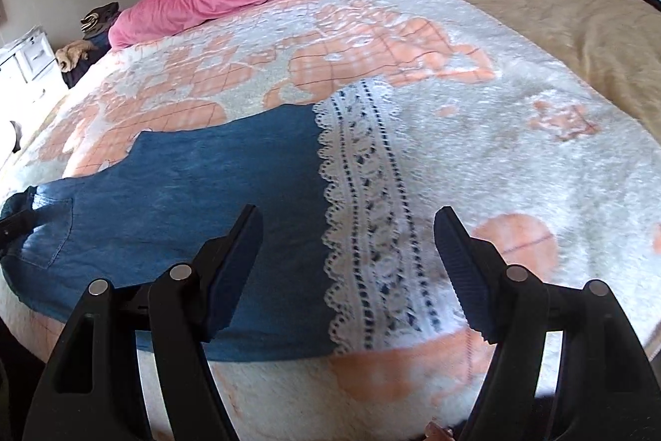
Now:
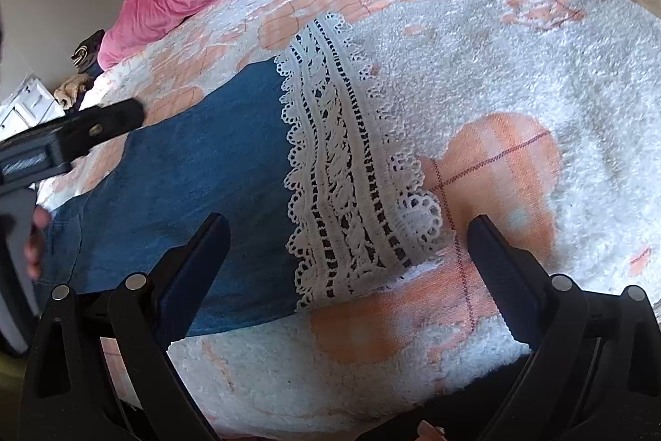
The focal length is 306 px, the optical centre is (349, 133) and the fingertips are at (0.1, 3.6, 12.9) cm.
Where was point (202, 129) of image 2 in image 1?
[227, 157]
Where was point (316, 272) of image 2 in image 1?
[353, 326]
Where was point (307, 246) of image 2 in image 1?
[346, 303]
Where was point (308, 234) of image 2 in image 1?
[348, 293]
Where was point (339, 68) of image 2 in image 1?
[384, 141]
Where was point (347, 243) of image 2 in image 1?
[385, 306]
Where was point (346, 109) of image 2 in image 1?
[391, 186]
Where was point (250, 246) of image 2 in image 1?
[284, 291]
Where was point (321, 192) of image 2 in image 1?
[363, 258]
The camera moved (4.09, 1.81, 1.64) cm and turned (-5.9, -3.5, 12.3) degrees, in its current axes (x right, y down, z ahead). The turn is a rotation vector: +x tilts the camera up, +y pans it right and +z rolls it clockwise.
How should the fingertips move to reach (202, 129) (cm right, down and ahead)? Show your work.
In image 1: (227, 157)
Lens distortion: too large to triangulate
Estimated depth: about 24.6 cm
Right of the camera: about -12.8 cm
Down from the camera: about -0.3 cm
Offset = (right, down, depth) - fingertips = (-12.8, -0.3, 24.6) - (0.1, 3.6, 12.9) = (-12.9, -3.9, 11.7) cm
Would the fingertips close on that exact spot? no
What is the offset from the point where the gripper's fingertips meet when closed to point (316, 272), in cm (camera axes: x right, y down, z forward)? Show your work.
In image 1: (353, 326)
Lens distortion: too large to triangulate
Estimated depth: about 11.6 cm
Right of the camera: about -1.4 cm
Down from the camera: about 5.7 cm
Offset = (right, down, depth) - fingertips = (-1.4, 5.7, 11.6) - (0.1, 3.6, 12.9) = (-1.5, 2.1, -1.3) cm
Would the fingertips close on that exact spot? maybe
